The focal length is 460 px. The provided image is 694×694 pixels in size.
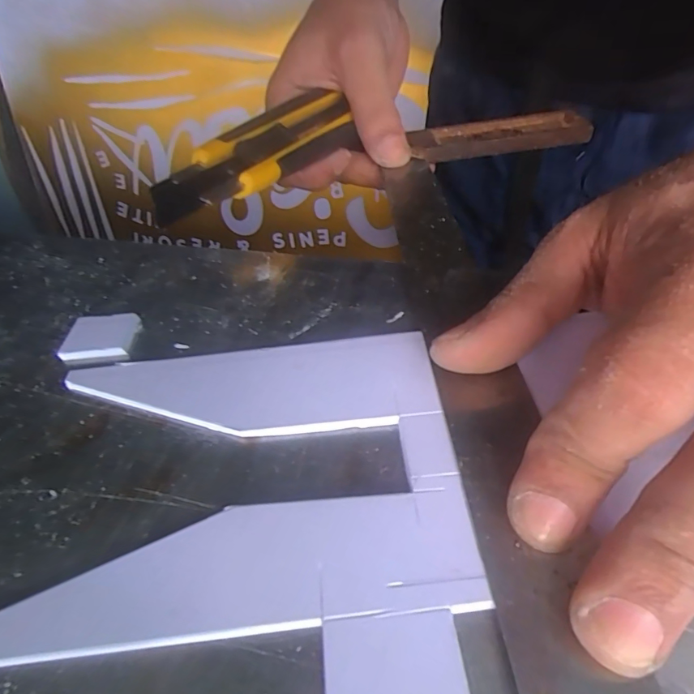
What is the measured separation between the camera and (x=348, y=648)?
94 millimetres

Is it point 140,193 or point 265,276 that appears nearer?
point 265,276

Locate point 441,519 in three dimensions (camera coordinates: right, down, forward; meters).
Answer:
(0.023, 0.042, 0.110)

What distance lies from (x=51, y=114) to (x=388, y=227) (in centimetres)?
63.3

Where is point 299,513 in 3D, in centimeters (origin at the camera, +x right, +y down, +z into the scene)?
(-1.2, 4.2, 11.5)

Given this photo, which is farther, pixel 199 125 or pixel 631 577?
pixel 199 125

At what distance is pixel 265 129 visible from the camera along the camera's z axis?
206 mm

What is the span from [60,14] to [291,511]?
0.936 m

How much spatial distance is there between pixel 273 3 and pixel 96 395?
85.3 centimetres

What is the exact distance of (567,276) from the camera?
0.134 metres

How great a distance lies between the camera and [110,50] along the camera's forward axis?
73.5cm

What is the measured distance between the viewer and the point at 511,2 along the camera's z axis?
0.383m

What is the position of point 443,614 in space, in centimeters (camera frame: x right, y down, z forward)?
(2.0, 5.6, 9.6)

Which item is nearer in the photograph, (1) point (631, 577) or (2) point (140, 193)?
(1) point (631, 577)

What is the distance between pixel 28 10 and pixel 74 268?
0.816 metres

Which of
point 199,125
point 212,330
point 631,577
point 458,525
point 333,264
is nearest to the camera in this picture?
point 631,577

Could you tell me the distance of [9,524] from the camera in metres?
0.123

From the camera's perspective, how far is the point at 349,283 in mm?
179

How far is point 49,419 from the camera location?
146mm

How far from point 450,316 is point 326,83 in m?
0.158

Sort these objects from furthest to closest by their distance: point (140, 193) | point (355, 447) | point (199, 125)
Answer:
point (140, 193)
point (199, 125)
point (355, 447)

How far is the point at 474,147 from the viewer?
23.8cm
